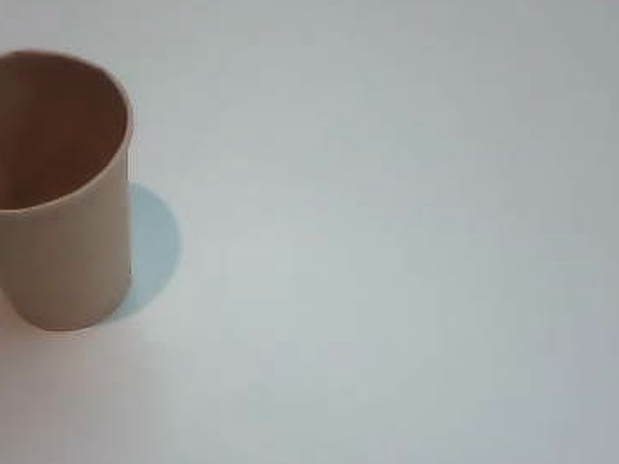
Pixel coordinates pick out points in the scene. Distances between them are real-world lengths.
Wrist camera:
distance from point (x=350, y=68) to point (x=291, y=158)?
7.5 cm or so.
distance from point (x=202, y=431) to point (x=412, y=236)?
13.1 cm or so.
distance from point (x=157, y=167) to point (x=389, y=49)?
15.2 cm or so.
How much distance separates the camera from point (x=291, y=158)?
Point (x=291, y=158) sits about 37.8 cm away.
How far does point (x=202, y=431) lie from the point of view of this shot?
It's 29.2 cm away.
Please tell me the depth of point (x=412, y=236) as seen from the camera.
Maybe 35.5 cm.
